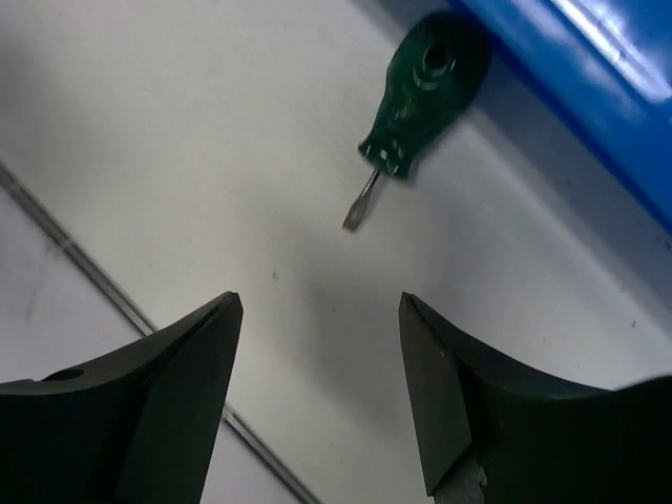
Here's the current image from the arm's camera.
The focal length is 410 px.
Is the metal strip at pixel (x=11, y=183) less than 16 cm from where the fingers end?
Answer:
no
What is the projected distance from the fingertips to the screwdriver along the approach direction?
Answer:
~5.8 cm
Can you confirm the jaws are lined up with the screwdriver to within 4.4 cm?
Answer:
no
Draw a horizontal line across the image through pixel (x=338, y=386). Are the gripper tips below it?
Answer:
no
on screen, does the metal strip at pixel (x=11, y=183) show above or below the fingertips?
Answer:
above
